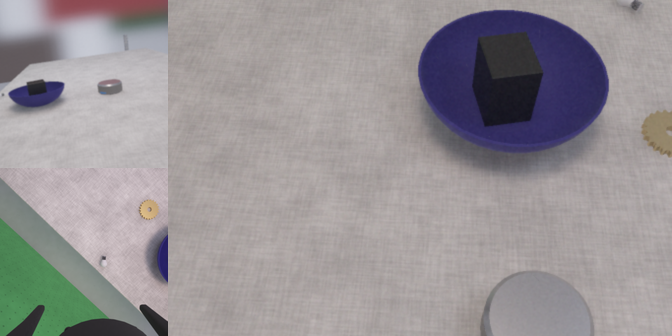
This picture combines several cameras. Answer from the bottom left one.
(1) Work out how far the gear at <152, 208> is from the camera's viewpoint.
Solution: 393 millimetres
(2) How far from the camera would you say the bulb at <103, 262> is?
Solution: 394 millimetres
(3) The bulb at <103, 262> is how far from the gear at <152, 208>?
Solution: 216 millimetres
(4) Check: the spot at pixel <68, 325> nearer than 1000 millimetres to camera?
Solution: yes
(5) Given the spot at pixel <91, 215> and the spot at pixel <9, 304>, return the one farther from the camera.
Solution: the spot at pixel <9, 304>
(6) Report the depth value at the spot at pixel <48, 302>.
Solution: 651 millimetres
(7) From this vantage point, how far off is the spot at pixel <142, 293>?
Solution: 425 millimetres
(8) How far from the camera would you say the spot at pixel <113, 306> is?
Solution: 1183 millimetres
